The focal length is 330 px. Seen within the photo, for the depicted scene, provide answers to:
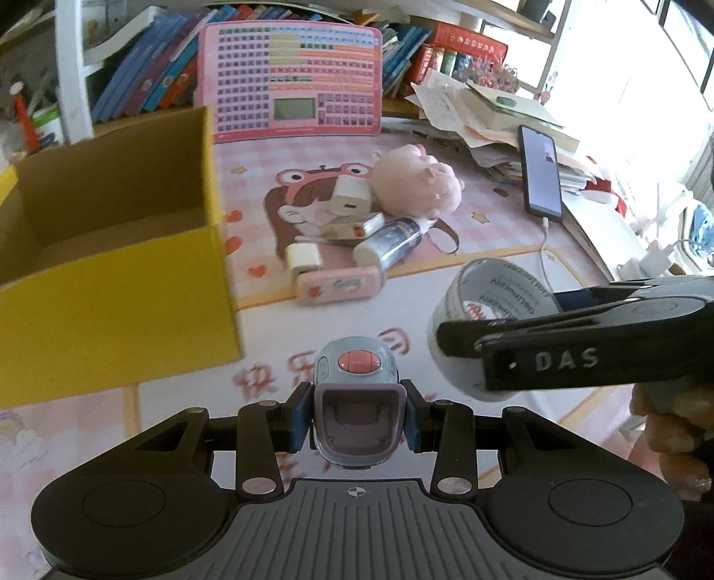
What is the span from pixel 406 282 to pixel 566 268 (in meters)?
0.247

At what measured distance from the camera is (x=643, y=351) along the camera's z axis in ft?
0.249

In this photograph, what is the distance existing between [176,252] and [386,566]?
150mm

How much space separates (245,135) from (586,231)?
1.839 feet

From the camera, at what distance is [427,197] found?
305mm

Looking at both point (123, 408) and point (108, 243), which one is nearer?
point (123, 408)

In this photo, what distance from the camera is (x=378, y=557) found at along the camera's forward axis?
0.042 metres

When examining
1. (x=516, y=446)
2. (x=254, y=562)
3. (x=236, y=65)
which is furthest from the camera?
(x=236, y=65)

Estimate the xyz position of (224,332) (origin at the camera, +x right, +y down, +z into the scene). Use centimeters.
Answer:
(-8.5, 1.6, 20.0)

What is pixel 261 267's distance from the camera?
0.294m

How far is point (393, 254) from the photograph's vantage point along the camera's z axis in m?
0.296

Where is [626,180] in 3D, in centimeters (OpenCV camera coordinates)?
(118.9, -56.2, 103.8)

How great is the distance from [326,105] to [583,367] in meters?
0.555

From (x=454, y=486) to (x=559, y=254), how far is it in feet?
1.479

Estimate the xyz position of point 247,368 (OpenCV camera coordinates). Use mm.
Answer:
(-79, 44, 228)

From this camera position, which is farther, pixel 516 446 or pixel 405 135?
pixel 405 135

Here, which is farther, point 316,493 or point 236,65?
point 236,65

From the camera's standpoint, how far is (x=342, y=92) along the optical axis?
19.23 inches

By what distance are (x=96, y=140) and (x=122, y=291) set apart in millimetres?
219

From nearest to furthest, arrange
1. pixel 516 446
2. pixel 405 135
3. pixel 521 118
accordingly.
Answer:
pixel 516 446
pixel 521 118
pixel 405 135

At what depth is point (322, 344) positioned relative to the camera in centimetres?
25.2

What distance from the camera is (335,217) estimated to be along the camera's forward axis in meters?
0.334

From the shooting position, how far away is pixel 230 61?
0.393 metres
